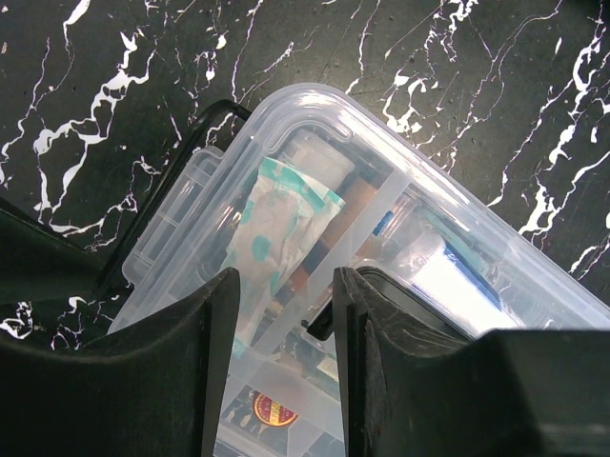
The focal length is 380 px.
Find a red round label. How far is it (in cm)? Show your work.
Position in the image: (270, 411)
Endpoints: (253, 402), (289, 424)
Size in the image = √((289 − 253)² + (424 − 402)²) = 42 px
Actual size ≈ 2.1 cm
Distance from the camera = focal length × actual size ÷ size in the image = 380 × 2.1 ÷ 42 = 19.0 cm
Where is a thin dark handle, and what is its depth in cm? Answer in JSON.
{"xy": [223, 107], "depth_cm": 26.1}
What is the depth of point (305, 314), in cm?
15.7
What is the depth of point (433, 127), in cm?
26.5
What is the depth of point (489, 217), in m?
0.15
